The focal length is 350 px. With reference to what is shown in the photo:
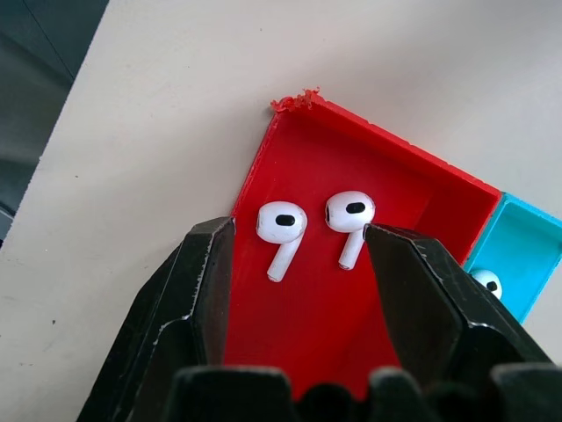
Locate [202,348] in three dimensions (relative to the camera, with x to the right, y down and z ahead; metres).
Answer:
(-0.013, 0.025, 0.062)

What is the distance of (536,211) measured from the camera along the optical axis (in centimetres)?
11.5

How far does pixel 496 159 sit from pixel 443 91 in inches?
1.43

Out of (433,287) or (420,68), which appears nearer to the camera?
(433,287)

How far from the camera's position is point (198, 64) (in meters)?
0.117

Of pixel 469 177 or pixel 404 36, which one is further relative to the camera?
pixel 404 36

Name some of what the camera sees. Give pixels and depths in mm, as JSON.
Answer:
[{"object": "red tray", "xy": [299, 324], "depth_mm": 141}]

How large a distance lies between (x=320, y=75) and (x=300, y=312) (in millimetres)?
91

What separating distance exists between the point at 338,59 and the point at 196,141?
58 millimetres

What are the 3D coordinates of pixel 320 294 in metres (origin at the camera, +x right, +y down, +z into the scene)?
(0.017, 0.034, 0.140)

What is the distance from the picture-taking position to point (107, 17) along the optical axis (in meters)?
0.110

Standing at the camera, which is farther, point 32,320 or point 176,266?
point 32,320

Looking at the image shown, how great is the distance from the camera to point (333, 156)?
0.420 ft

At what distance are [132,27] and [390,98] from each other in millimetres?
92

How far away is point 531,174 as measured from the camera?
0.143 m

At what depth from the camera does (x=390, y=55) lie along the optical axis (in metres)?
0.126

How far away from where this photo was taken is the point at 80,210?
12.0 centimetres

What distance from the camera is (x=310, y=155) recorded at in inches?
4.98
